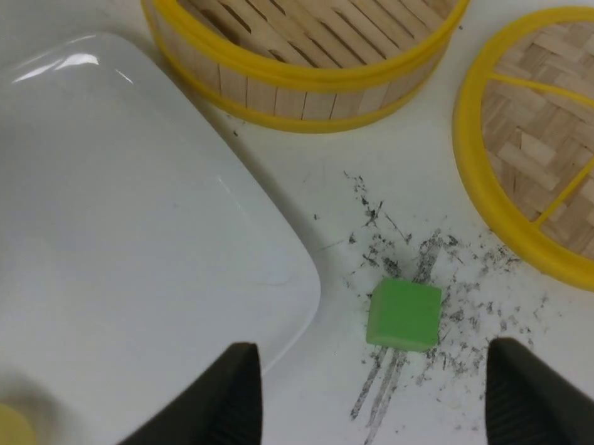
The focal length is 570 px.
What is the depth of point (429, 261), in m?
0.378
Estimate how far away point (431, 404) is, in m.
0.347
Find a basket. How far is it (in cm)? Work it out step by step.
Position in the image: (310, 66)
Edges: (174, 66), (435, 66)
Span in pixels = 435 - 174 = 261 px
Actual span ~ 17.3 cm
Depth = focal length * actual span / span in pixels = 570 * 17.3 / 261 = 37.8 cm
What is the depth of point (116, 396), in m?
0.317
